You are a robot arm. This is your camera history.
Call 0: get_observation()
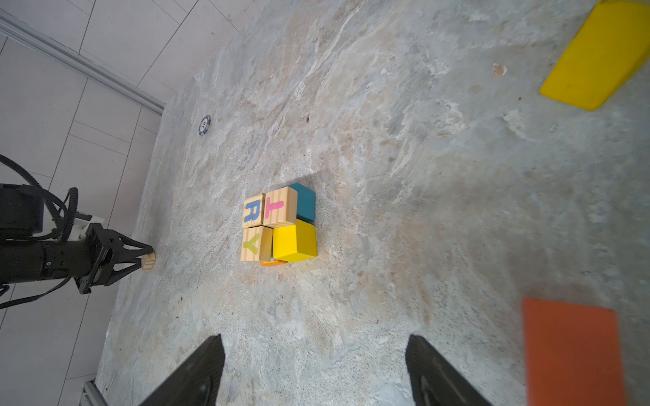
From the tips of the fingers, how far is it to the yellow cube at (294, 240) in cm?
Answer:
11.3 centimeters
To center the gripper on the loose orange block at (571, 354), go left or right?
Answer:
right
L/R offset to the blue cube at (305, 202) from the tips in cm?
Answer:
left: 0.5 centimeters
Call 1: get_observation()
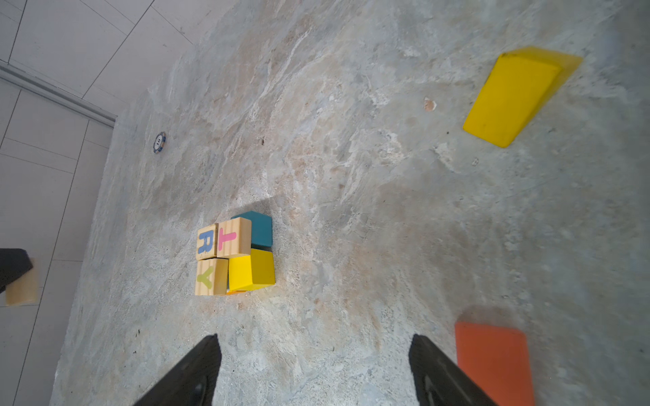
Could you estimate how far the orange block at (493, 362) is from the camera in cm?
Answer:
11.4 centimeters
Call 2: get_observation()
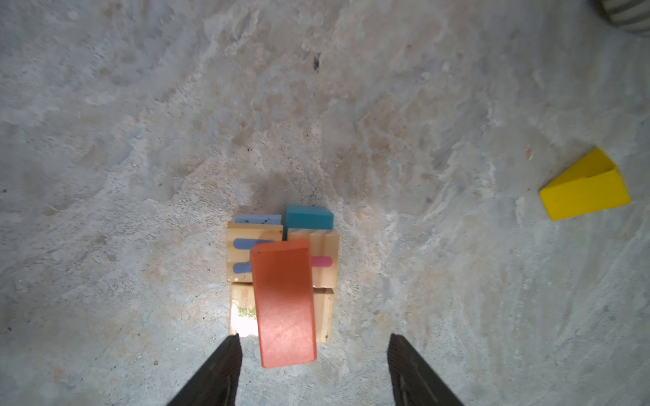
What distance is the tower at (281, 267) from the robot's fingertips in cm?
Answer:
3.7 centimeters
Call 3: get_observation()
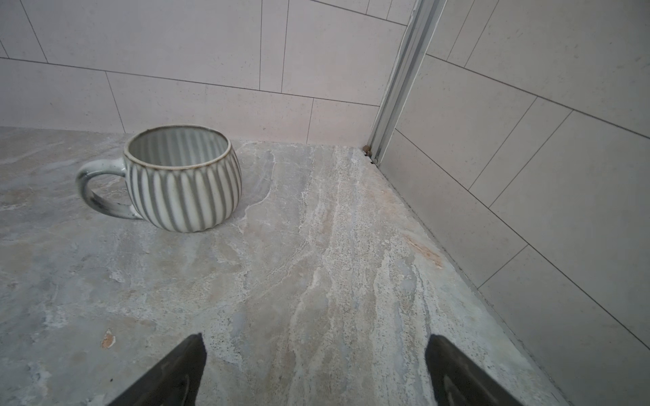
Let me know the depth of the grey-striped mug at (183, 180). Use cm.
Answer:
18.8 centimeters
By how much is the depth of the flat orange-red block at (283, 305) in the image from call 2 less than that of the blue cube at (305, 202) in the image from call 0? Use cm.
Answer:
10.4 centimeters
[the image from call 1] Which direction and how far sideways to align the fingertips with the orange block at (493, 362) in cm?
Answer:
right: 9.2 centimeters
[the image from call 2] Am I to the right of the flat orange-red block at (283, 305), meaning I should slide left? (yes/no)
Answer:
yes
